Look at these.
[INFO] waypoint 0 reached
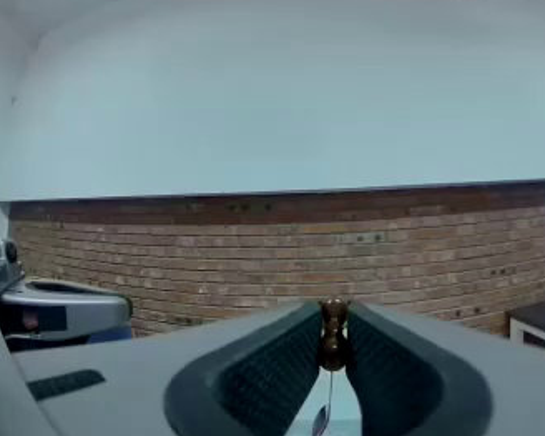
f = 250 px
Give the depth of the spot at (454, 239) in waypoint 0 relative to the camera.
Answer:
101 cm.
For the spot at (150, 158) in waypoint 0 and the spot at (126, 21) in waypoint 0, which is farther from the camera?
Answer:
The spot at (126, 21) in waypoint 0.
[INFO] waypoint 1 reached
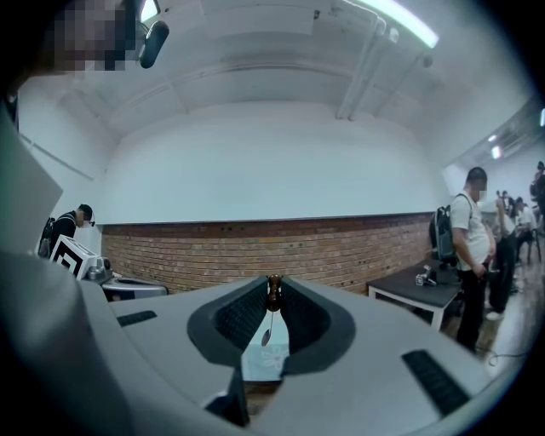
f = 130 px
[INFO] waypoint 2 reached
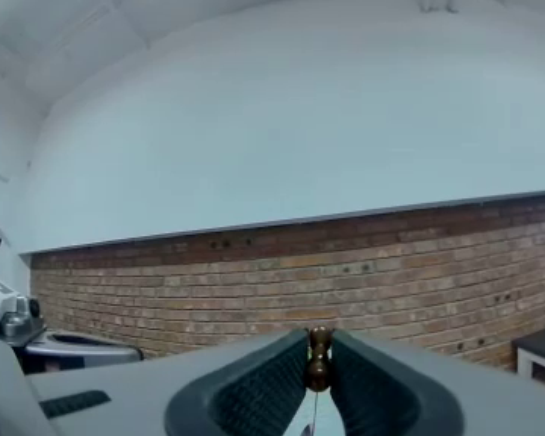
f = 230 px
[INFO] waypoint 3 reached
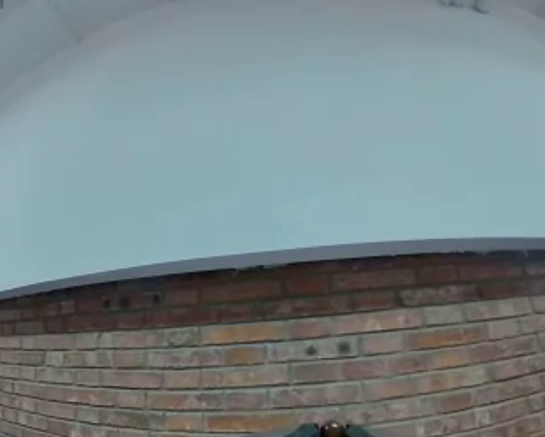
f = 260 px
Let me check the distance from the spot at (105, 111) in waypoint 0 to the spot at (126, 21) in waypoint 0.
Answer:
77 cm.
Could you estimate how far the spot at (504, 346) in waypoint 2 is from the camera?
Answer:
60 cm.
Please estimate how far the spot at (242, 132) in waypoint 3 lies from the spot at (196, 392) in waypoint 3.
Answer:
71 cm.
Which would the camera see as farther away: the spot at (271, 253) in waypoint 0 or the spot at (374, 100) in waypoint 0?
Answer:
The spot at (271, 253) in waypoint 0.
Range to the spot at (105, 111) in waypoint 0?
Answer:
141 cm.
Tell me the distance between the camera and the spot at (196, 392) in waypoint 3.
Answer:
60 cm.
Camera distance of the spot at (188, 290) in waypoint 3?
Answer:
74 cm.
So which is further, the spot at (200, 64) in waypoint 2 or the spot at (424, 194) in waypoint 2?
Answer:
The spot at (200, 64) in waypoint 2.
